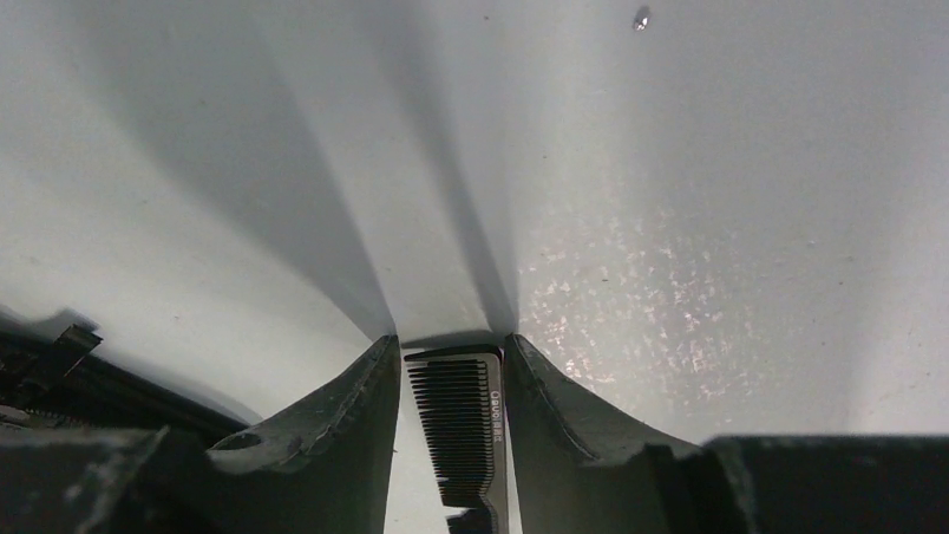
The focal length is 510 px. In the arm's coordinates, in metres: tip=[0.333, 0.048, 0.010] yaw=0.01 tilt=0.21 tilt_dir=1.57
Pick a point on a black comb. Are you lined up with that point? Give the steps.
Black comb: pixel (453, 372)
Going straight down, the gripper lands at: (450, 342)
Error right in the picture ~ 0.001 m
Error up in the picture ~ -0.012 m
Picture right, in the arm's axes = (cos(yaw), sin(yaw)) = (cos(0.01), sin(0.01)) = (1.000, 0.010)
Picture up, in the arm's axes = (-sin(yaw), cos(yaw)) = (-0.010, 1.000)
Move = error right * picture right + error up * picture up = 0.001 * (1.000, 0.010) + (-0.012) * (-0.010, 1.000) = (0.001, -0.012) m
Goal = tip + move = (0.333, 0.048) + (0.001, -0.012) = (0.334, 0.036) m
Distance to move = sqrt(0.001**2 + (-0.012)**2) = 0.012 m
Lined up (within 0.02 m)? 0.012 < 0.02, so yes
